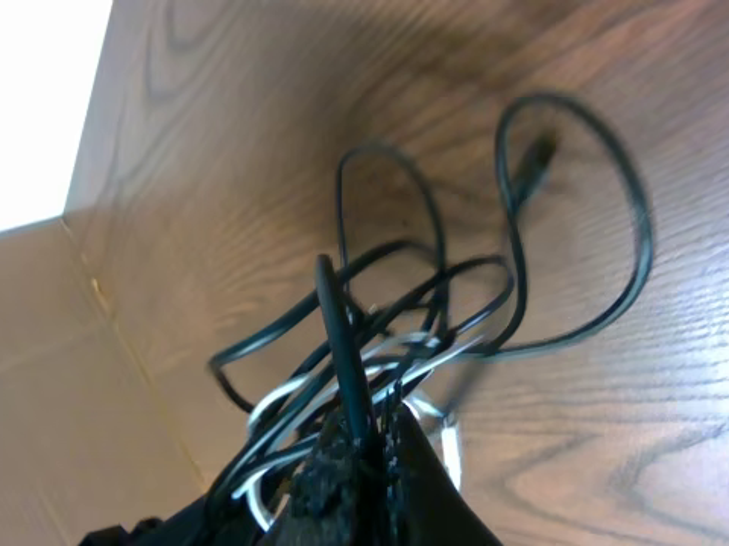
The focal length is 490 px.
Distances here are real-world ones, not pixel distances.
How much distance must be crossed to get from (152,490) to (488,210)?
833 millimetres

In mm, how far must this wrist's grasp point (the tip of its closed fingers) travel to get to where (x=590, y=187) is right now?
207

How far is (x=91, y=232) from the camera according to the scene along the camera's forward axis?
0.81 m

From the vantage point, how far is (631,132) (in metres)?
0.23

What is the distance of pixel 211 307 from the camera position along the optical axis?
1.956 feet

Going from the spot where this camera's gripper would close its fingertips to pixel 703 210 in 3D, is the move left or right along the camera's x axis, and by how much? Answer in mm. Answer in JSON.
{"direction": "right", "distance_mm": 153}

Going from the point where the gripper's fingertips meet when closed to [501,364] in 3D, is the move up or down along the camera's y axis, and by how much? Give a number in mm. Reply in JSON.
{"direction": "down", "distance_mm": 26}

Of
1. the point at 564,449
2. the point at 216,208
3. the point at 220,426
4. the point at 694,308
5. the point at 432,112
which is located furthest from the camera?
the point at 220,426

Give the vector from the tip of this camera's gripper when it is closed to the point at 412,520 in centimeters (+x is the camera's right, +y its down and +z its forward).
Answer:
(0.7, -0.5, -3.6)

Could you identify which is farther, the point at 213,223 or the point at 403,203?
the point at 213,223

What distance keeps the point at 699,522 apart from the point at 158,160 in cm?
56.9

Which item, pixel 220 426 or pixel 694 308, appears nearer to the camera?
pixel 694 308

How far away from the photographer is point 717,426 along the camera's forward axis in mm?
249

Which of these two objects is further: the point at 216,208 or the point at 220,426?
the point at 220,426

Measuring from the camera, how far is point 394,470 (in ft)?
0.23

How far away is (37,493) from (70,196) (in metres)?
0.48

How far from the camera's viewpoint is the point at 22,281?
83.7 cm

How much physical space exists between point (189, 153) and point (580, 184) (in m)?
0.39

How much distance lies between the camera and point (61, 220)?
901 millimetres

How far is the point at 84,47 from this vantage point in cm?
54.0

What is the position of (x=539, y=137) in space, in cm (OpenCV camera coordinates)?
(9.1, -7.1, 25.6)

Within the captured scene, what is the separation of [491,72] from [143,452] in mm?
871

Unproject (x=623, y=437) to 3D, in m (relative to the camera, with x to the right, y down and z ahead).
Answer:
(0.150, 0.096, 0.287)

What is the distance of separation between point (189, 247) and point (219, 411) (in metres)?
0.26

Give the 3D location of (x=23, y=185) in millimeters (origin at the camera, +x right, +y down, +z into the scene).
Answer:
(-528, -135, 748)

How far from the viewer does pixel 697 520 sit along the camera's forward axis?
0.901 feet

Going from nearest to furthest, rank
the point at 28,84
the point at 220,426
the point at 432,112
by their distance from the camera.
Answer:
the point at 432,112, the point at 28,84, the point at 220,426
